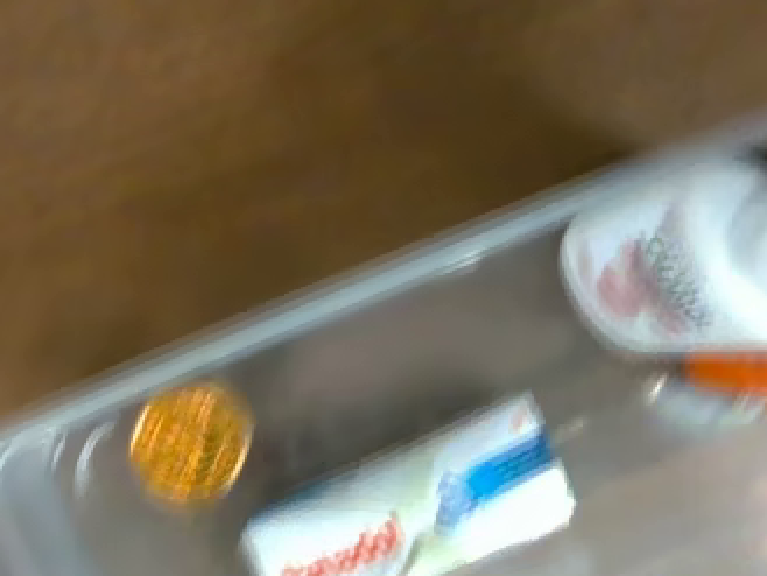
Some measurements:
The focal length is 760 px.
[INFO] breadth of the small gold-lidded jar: 39 mm
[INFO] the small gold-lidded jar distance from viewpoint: 260 mm
